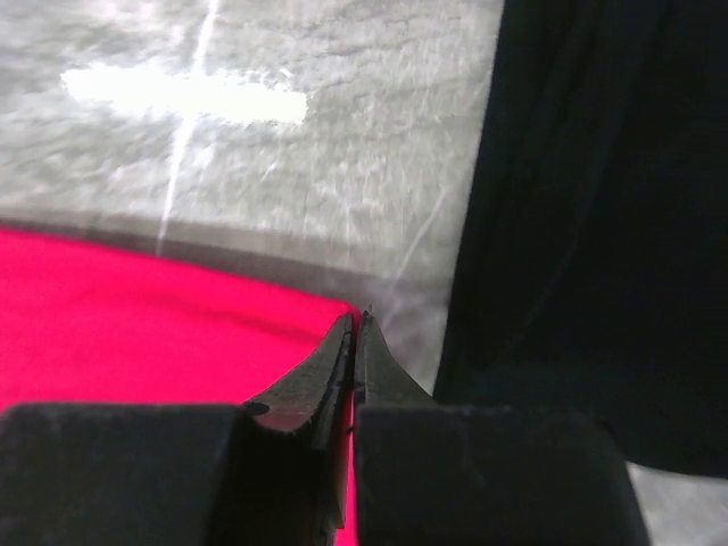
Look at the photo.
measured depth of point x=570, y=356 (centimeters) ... 15.7
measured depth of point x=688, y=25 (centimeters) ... 12.1
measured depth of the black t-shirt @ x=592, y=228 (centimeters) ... 14.2
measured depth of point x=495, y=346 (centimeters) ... 15.5
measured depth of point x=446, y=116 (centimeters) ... 15.1
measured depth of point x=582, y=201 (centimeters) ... 13.0
